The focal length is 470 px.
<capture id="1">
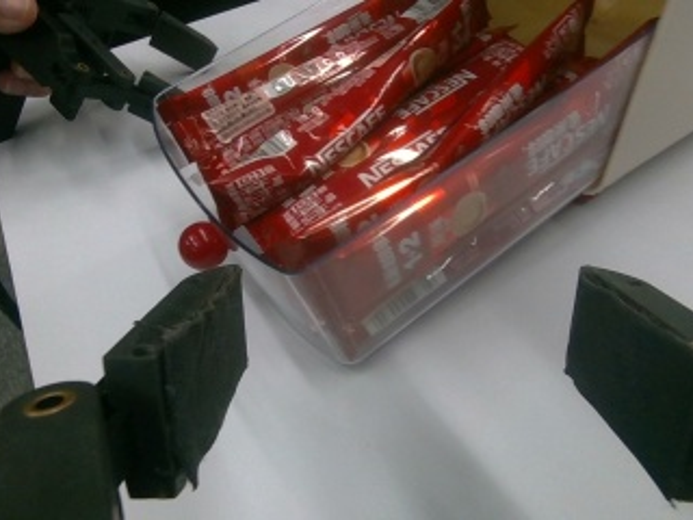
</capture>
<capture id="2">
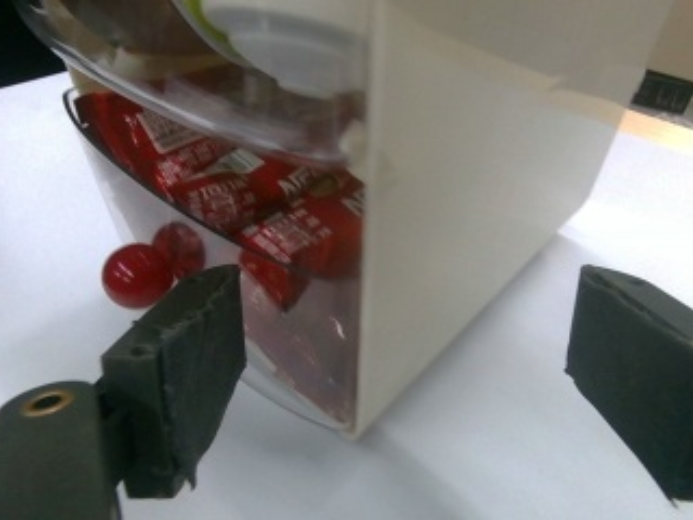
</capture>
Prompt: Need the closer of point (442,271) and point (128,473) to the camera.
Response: Point (128,473).

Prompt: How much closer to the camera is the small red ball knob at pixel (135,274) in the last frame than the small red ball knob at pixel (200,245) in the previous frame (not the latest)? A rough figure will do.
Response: 43 millimetres.

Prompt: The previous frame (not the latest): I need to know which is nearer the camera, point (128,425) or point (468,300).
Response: Point (128,425).

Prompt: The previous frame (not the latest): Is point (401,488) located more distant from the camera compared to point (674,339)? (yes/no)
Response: Yes.

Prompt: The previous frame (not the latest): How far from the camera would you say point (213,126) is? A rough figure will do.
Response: Around 180 millimetres.

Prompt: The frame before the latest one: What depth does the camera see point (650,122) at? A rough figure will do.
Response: Around 172 millimetres.

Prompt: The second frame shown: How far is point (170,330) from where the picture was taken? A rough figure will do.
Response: Around 71 millimetres.

